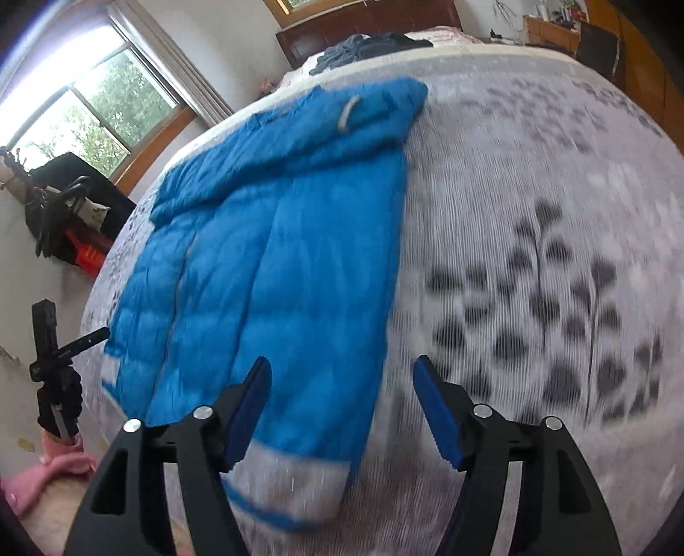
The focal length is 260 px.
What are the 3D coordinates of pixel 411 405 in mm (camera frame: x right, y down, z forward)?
(41, 67, 140)

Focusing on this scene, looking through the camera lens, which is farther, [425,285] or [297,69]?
[297,69]

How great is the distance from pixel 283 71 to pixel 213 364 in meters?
3.22

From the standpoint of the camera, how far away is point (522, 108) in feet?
0.68

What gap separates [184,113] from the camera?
152.2 centimetres

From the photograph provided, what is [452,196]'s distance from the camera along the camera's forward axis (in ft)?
0.63

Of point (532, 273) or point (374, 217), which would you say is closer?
point (532, 273)

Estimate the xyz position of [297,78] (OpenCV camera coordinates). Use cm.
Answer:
(-40.1, -191.6, 176.6)

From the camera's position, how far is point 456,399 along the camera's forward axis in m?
0.08

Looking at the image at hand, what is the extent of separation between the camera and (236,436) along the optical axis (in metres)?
0.07

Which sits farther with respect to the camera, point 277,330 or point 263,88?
point 263,88

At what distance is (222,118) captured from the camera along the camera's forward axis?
5.748 feet

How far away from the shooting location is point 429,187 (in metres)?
0.20

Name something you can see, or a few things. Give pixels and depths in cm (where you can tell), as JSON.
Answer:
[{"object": "jacket", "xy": [278, 256], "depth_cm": 19.5}, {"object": "black stand", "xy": [53, 342]}]

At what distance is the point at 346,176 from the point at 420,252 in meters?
0.10

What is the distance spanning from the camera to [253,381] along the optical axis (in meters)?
0.10

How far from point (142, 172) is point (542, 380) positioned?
2.15 meters

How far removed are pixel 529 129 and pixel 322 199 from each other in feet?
0.80
